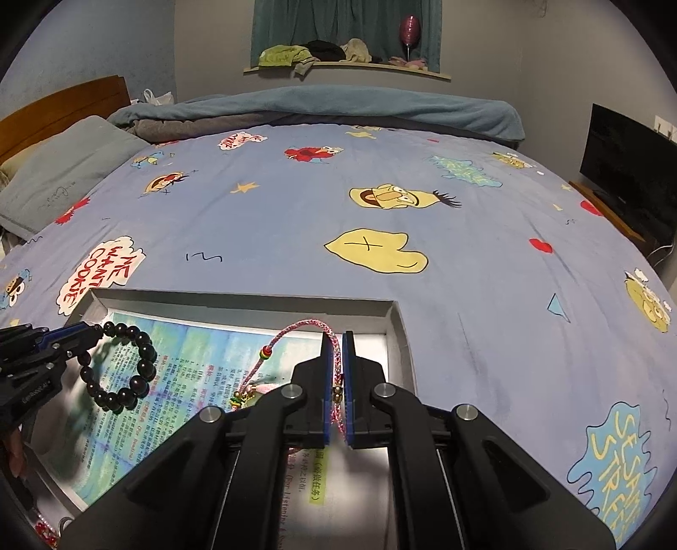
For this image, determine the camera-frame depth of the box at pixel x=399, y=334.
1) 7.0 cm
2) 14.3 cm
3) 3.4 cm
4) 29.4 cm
2
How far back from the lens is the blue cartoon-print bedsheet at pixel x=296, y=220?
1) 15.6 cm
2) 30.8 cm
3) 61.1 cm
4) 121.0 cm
2
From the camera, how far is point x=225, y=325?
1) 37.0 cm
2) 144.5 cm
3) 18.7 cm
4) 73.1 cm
3
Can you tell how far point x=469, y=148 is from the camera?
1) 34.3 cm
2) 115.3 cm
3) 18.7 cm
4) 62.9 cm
4
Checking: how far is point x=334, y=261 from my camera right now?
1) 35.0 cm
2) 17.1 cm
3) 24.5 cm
3
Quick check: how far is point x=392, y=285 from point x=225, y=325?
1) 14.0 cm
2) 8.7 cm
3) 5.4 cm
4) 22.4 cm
1
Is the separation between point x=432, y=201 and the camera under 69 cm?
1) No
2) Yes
2
